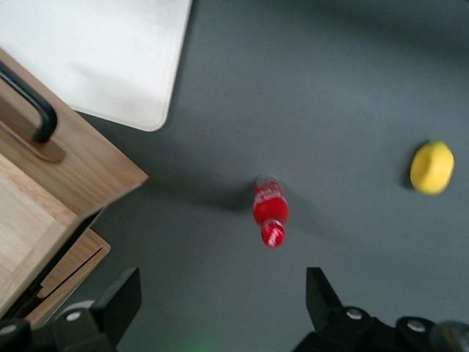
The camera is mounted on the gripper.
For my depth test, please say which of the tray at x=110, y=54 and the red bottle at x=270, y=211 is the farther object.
tray
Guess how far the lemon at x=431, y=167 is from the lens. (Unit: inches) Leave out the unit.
17.5
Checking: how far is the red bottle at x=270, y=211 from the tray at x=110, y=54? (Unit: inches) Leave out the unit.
14.9
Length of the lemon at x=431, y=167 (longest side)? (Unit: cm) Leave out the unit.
8.9
